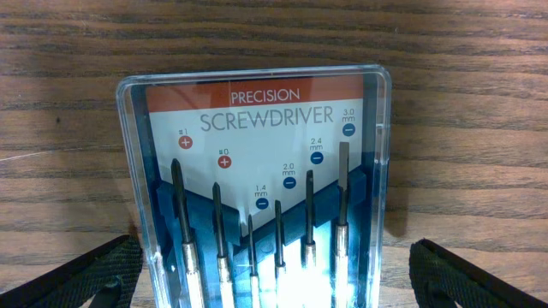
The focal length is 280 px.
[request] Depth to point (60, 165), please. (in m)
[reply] 0.087 m
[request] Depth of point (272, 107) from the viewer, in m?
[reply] 0.084 m
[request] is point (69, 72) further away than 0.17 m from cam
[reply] no
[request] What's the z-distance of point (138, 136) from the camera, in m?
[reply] 0.085 m
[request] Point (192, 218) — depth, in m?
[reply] 0.087 m
